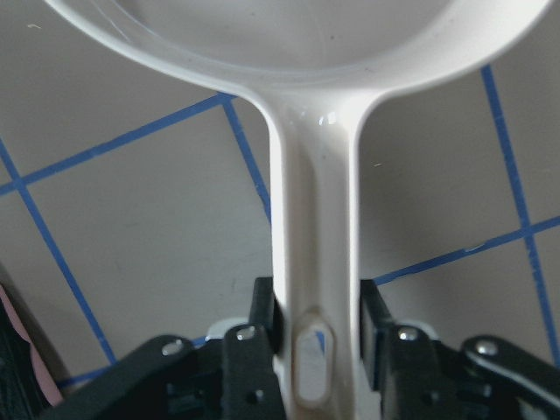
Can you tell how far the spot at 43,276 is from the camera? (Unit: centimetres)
Somewhere near 44 cm.
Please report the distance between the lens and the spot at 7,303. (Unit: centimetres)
Its depth is about 43 cm.
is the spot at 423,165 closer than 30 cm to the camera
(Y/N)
N
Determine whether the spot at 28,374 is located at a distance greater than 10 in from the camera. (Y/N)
Y
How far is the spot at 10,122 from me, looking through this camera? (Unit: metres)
Its depth is about 0.40 m.
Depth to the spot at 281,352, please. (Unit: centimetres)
Depth: 14 cm.
